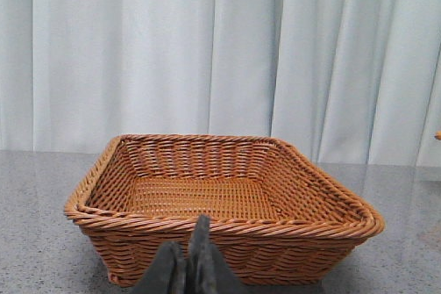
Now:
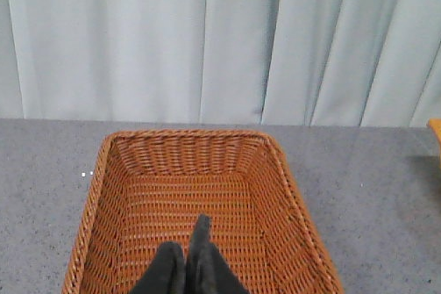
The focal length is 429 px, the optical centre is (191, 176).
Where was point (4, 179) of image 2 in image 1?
[8, 182]
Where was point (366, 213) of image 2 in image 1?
[387, 210]
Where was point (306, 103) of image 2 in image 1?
[312, 138]
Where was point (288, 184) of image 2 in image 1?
[302, 162]
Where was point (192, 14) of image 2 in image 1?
[200, 48]
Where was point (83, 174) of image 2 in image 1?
hidden
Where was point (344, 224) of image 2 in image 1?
hidden
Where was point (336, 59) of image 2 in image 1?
[337, 94]
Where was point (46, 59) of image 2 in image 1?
[62, 90]
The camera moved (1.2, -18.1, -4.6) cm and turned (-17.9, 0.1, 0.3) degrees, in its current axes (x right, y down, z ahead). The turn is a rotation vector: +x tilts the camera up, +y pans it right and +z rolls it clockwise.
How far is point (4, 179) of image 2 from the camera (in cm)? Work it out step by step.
Same point in image 1: (8, 182)
Lens distortion: small
With the camera's turn undone = (8, 182) rotated by (17.9, -0.1, -0.3) degrees = (-2, 45)
Parallax in y = 45 - 179 = -134 px
Pixels from centre = 45 - 176 = -131 px
Depth = (focal length · move down - pixels from centre · move ahead) / parallax = (429 · (-18.1) - (-131) · (-4.6)) / (-134) = (-7764.9 - 602.6) / (-134) = -8367.5 / (-134) = 62.4 cm
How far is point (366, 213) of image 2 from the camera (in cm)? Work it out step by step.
Same point in image 1: (387, 210)
Lens distortion: small
With the camera's turn undone = (387, 210) rotated by (17.9, -0.1, -0.3) degrees = (391, 73)
Parallax in y = 73 - 213 = -140 px
Pixels from centre = 73 - 176 = -103 px
Depth = (focal length · move down - pixels from centre · move ahead) / parallax = (429 · (-18.1) - (-103) · (-4.6)) / (-140) = (-7764.9 - 473.8) / (-140) = -8238.7 / (-140) = 58.8 cm
